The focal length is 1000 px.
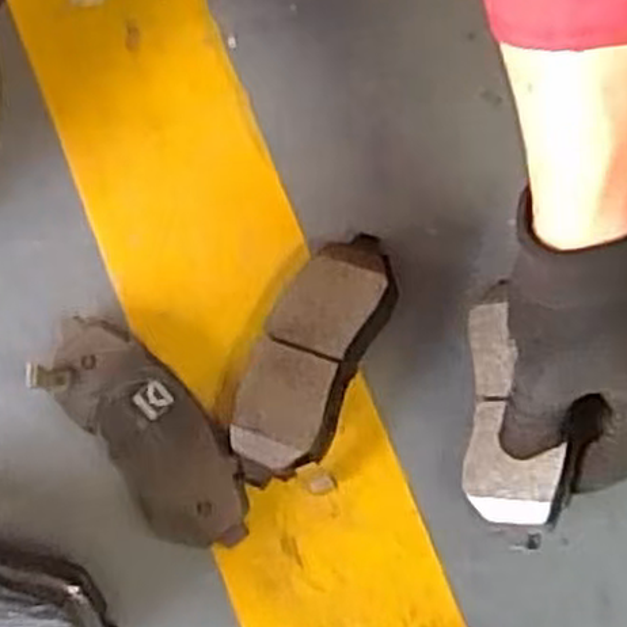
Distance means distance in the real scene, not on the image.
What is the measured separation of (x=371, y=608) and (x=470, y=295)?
16.1 centimetres

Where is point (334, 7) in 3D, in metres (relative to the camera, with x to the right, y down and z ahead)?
(0.011, -0.163, 0.538)

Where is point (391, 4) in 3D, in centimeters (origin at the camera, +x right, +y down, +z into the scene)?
(4.1, -16.4, 53.8)

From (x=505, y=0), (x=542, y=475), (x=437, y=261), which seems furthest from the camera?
(x=437, y=261)

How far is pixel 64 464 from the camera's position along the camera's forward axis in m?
0.478

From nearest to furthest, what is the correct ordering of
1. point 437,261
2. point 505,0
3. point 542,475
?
point 505,0 → point 542,475 → point 437,261

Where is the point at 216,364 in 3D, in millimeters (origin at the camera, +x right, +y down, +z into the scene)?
(-48, 25, 489)

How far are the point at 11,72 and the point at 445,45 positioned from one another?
22.8cm

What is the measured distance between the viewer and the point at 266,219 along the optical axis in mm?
511

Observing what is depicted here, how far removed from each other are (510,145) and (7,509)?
0.310 metres

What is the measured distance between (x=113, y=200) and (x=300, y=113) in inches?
4.22

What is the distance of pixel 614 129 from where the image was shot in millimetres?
356

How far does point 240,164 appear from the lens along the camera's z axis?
0.516 metres

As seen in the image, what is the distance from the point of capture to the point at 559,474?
1.471 ft

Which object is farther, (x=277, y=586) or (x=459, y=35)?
(x=459, y=35)

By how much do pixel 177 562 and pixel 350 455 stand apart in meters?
0.097

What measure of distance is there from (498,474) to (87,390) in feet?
0.648

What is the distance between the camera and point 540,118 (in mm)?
368

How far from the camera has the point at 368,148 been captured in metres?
0.524

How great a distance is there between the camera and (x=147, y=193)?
51.1 cm

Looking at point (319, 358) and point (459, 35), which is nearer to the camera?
point (319, 358)

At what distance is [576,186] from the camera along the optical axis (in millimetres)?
364

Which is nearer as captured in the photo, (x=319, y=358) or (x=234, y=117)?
(x=319, y=358)
